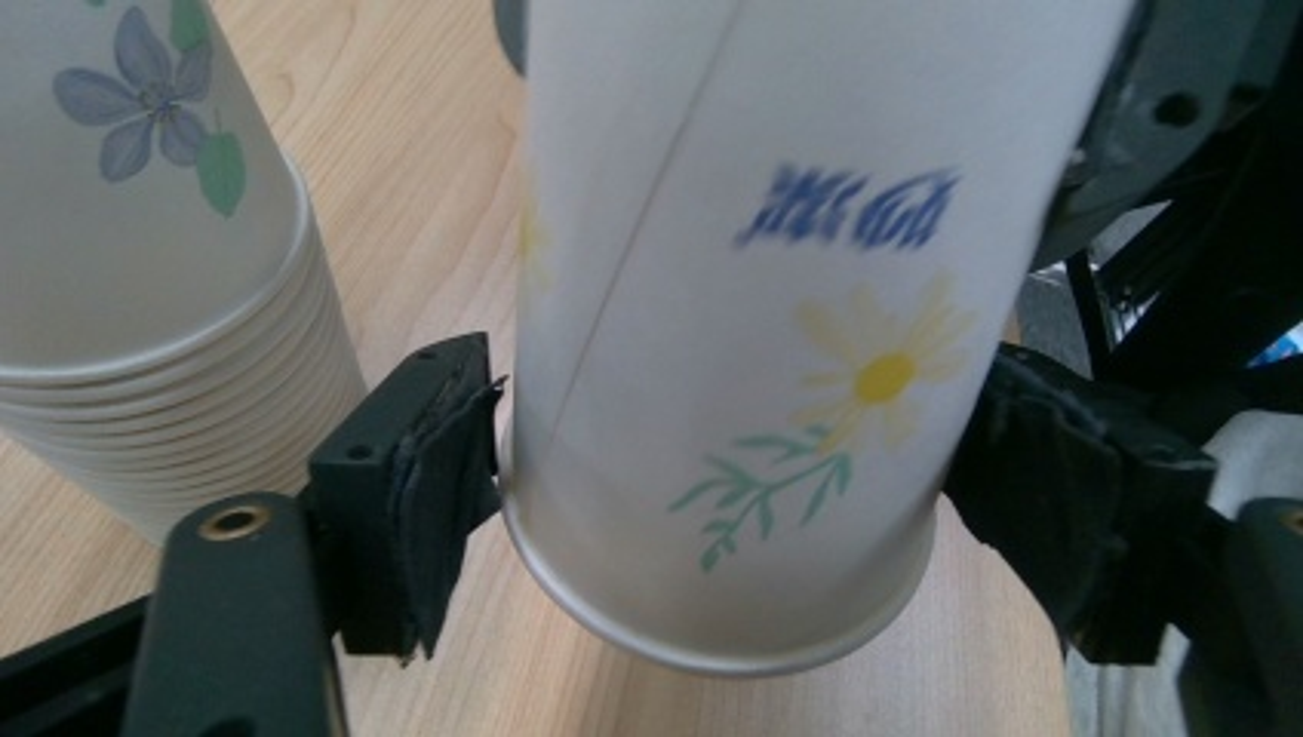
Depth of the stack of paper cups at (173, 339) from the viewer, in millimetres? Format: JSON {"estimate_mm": 116}
